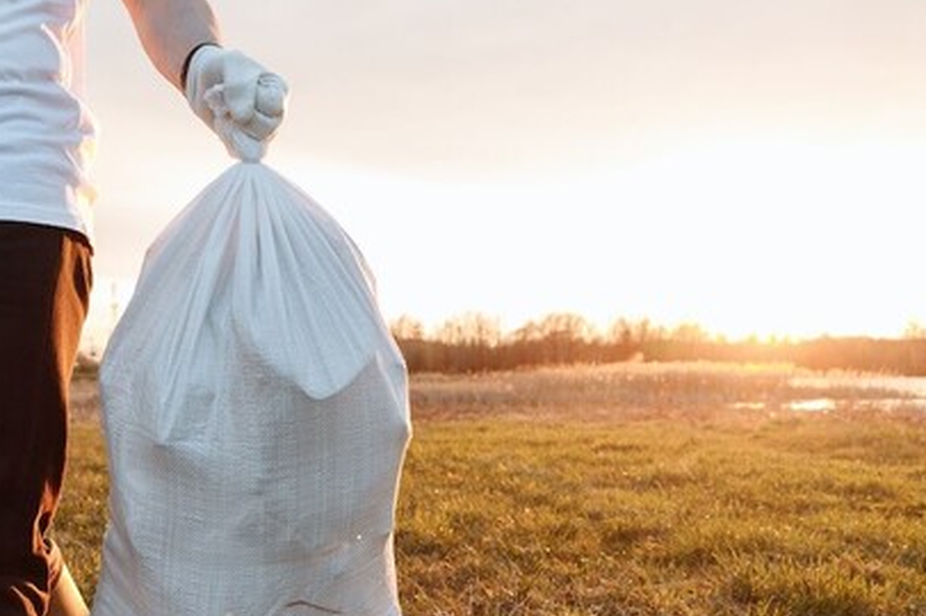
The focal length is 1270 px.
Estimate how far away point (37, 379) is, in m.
1.469
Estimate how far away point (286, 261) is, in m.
1.580
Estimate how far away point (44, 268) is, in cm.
147.3
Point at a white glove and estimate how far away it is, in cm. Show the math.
Location: (236, 99)
Edge pixels: (199, 49), (267, 142)
Size in pixels = sqrt((267 - 199)**2 + (142 - 49)**2) = 115 px
Actual size ~ 14.2 cm
Distance from the camera = focal length * actual size / size in pixels = 1270 * 14.2 / 115 = 156.8 cm
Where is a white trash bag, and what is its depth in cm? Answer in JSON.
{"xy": [249, 496], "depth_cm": 150.5}
